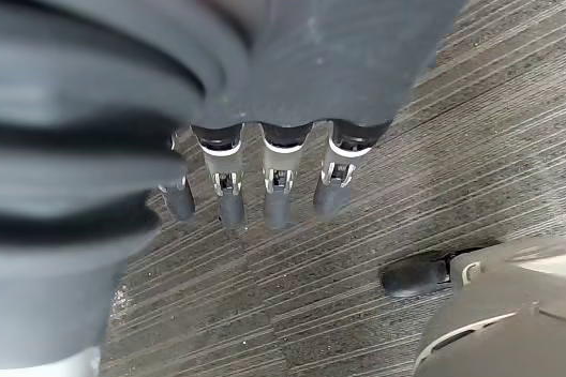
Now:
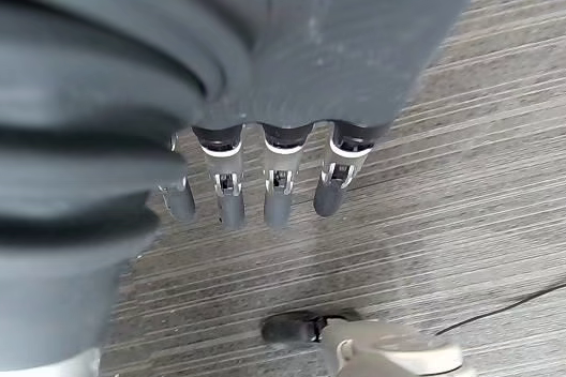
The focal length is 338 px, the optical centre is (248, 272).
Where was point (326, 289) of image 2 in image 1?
[454, 222]
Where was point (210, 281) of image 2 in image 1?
[318, 238]
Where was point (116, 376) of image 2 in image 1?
[244, 342]
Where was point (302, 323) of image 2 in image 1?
[430, 265]
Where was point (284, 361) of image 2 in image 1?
[413, 309]
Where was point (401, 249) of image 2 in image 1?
[547, 155]
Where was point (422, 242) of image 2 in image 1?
out of view
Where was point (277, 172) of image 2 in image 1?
on the gripper
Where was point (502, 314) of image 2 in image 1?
out of view
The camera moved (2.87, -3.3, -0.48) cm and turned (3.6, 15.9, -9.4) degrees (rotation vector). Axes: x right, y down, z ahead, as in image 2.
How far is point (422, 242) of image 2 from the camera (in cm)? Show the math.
Match in image 1: out of view, so can't triangulate
Depth ≈ 62.1 cm
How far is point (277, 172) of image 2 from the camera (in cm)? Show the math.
Match in image 1: it moves with the camera, so can't triangulate
Depth ≈ 17.2 cm
